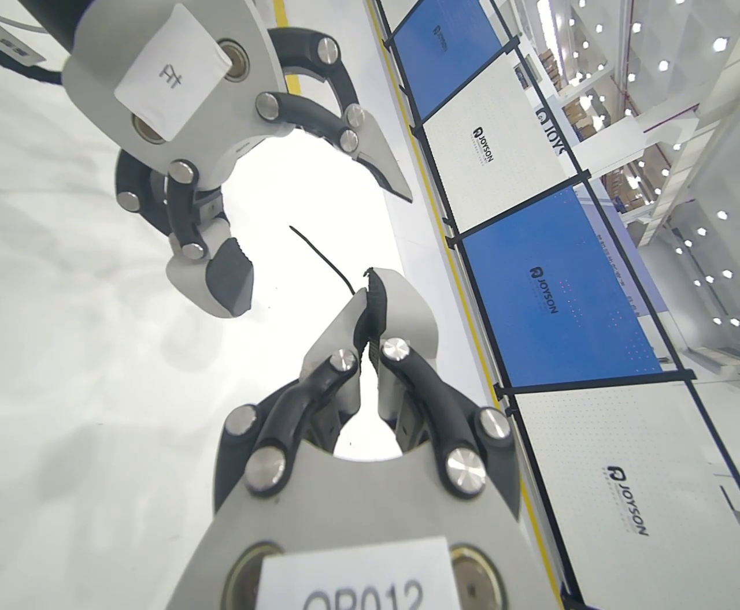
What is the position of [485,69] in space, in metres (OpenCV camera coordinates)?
(0.997, -1.991, 2.328)

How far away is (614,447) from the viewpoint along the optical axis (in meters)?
1.69

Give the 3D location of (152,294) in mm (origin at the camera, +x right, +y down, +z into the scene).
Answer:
(-196, 3, 227)

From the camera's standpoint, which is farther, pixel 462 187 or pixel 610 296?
pixel 462 187

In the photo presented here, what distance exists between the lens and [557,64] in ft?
13.52

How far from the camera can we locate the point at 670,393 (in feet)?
5.08

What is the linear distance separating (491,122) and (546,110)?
0.41 metres

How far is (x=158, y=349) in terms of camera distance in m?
0.22

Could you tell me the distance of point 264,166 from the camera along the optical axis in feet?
1.22

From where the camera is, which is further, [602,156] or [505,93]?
[602,156]

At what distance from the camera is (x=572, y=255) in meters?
1.90

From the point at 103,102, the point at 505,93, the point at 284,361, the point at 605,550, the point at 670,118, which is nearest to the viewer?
the point at 103,102

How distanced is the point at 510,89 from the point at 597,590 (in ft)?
12.04

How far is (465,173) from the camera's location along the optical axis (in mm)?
2429

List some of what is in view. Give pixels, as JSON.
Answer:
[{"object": "zip tie", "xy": [322, 254]}]

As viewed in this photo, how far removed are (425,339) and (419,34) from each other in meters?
3.90

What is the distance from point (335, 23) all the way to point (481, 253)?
240.2 centimetres

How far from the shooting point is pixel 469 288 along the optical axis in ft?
7.87
